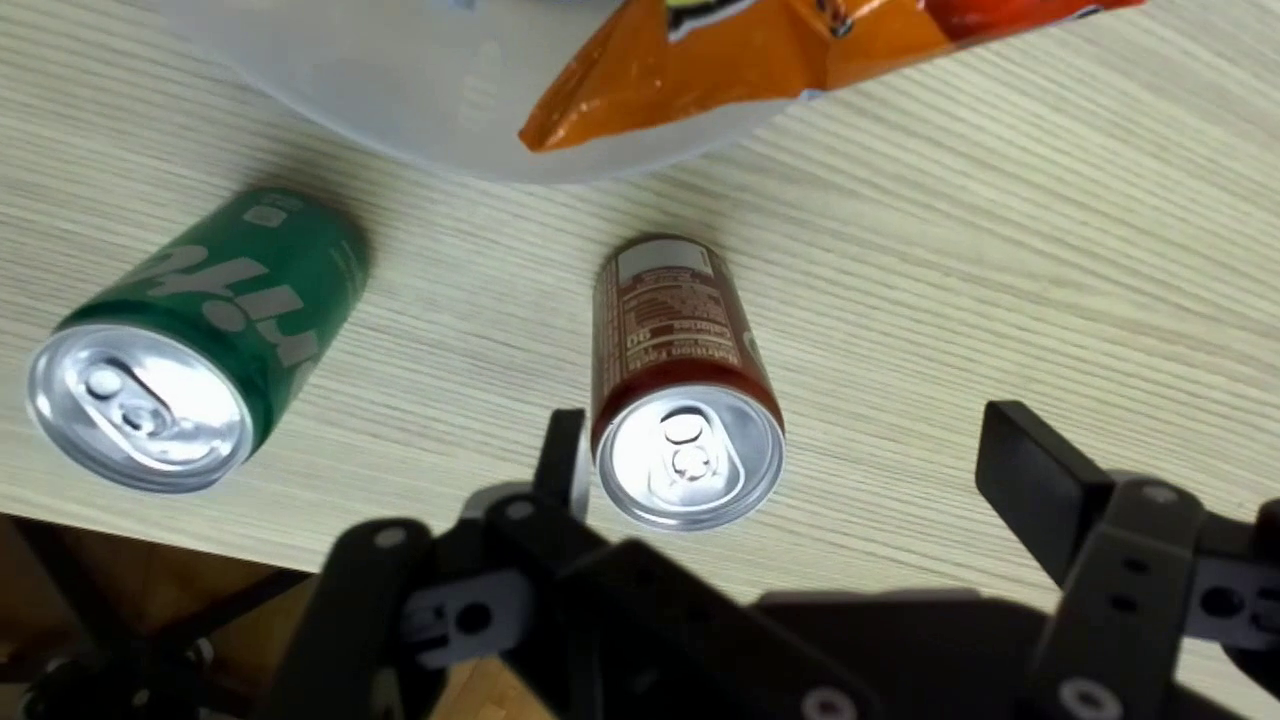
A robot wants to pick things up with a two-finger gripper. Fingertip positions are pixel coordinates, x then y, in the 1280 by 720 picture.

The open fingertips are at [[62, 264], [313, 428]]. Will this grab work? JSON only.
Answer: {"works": true}

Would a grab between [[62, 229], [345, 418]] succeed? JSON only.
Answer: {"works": true}

